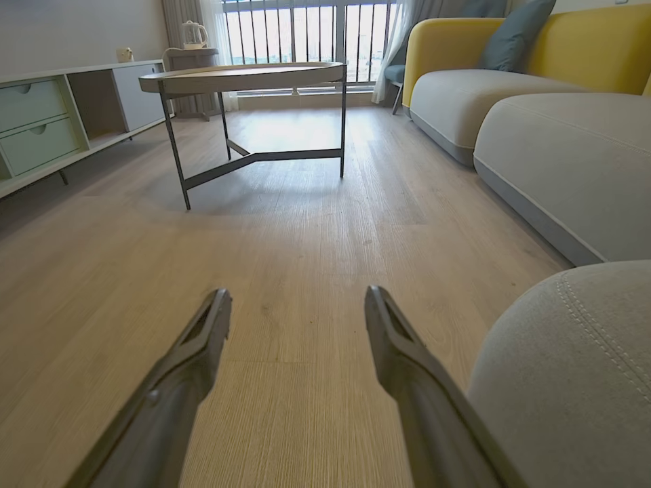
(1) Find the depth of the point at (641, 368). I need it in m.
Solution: 0.225
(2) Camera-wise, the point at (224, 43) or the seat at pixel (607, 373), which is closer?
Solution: seat at pixel (607, 373)
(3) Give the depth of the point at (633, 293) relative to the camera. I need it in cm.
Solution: 27.2
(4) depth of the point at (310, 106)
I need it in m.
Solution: 3.023
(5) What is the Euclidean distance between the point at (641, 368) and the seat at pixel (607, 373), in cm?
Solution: 1.9
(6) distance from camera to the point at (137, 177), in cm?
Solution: 157.3
